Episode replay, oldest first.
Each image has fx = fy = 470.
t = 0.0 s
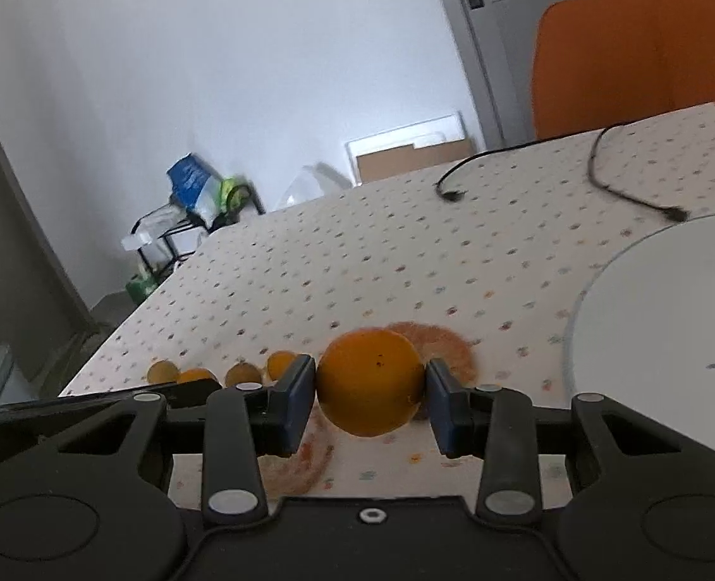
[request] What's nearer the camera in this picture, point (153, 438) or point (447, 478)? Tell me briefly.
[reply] Point (153, 438), by the look of it.
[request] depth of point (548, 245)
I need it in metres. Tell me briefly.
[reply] The depth is 0.335 meters.
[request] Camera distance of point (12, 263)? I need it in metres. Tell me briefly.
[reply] Estimated at 2.175 meters.
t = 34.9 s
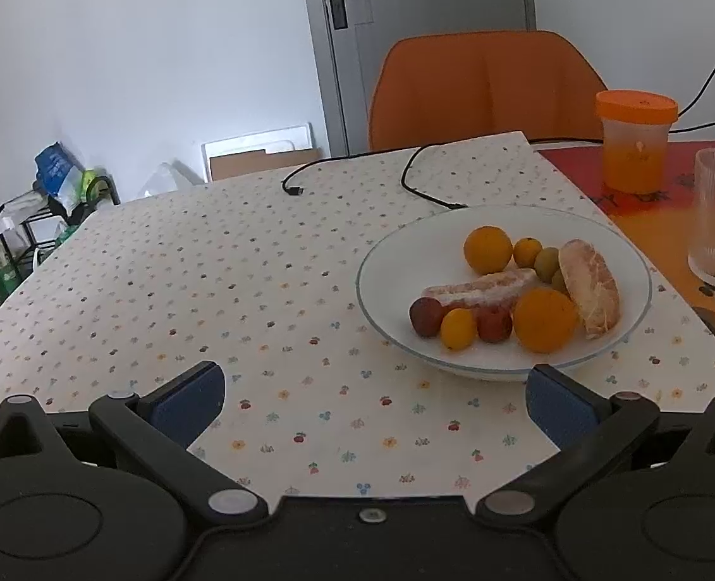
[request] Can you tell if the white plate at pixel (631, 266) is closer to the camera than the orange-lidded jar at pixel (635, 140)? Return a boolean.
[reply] true
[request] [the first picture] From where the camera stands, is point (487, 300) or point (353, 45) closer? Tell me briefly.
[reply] The nearer one is point (487, 300).
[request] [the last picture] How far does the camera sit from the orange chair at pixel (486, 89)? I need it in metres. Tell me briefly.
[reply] About 0.841 meters from the camera.
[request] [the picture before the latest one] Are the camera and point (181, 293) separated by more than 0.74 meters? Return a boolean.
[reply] false
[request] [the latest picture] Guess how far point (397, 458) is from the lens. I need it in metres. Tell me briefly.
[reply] Around 0.253 meters.
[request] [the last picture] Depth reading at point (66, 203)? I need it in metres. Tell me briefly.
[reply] It's 1.738 meters away.
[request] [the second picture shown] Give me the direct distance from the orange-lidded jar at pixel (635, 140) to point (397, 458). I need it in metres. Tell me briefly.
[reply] Estimated: 0.436 meters.
